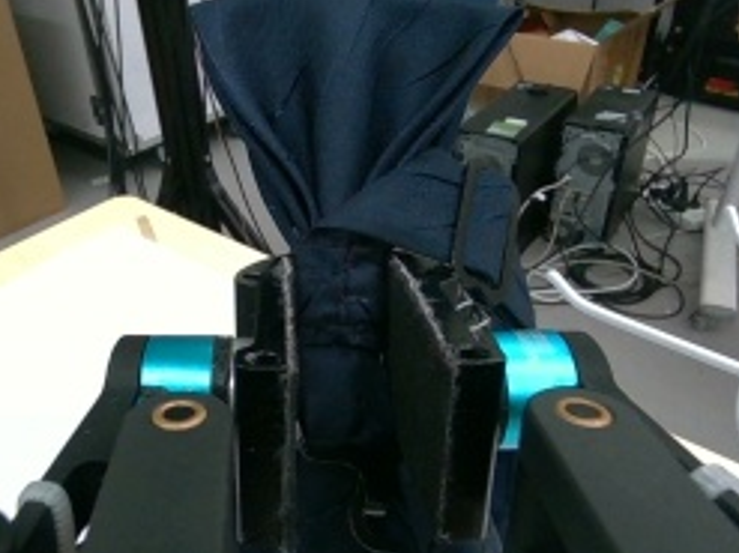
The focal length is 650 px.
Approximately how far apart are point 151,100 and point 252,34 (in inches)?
84.28

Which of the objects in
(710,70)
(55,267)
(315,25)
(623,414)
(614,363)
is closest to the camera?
(623,414)

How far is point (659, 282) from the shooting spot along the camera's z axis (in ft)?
5.552

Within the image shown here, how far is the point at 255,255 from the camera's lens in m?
0.637

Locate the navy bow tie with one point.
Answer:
(357, 76)

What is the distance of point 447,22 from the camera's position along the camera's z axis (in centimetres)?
9.5

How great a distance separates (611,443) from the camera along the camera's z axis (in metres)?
0.068

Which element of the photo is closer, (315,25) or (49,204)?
(315,25)

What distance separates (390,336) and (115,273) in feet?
1.776

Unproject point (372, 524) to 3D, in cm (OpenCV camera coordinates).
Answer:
(0.0, 3.7, 9.8)

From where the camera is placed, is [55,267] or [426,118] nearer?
[426,118]

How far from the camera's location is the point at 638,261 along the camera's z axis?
5.669ft

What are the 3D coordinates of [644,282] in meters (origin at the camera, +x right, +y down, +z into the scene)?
(0.661, 0.016, 1.702)

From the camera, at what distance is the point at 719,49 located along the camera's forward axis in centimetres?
246.6

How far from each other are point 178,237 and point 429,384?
0.625 m

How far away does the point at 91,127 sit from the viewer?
7.197 feet

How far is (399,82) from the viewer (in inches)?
3.84

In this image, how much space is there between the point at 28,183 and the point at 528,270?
1509 mm
